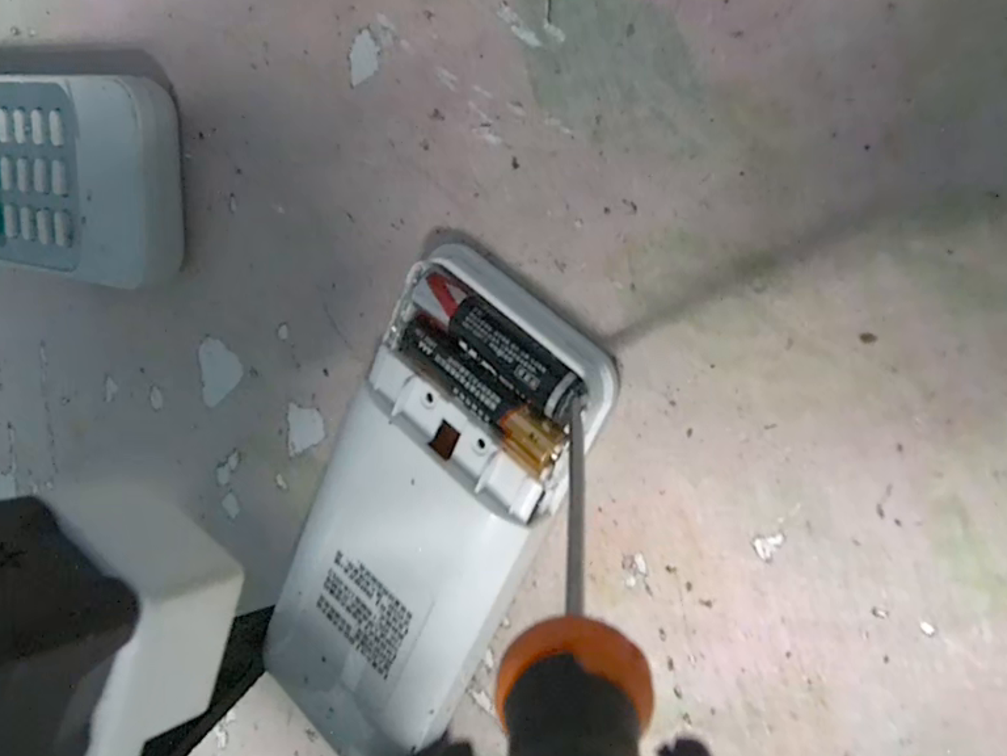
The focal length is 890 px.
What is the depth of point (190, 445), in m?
0.267
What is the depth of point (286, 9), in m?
0.223
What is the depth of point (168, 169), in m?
0.246
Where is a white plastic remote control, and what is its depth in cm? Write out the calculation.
Pixel: (38, 168)
Endpoints: (38, 76), (38, 268)
Span in the image = 268 - 76 = 192 px
True span ≈ 5.3 cm
Depth = focal length × true span / span in the image = 890 × 5.3 / 192 = 24.6 cm
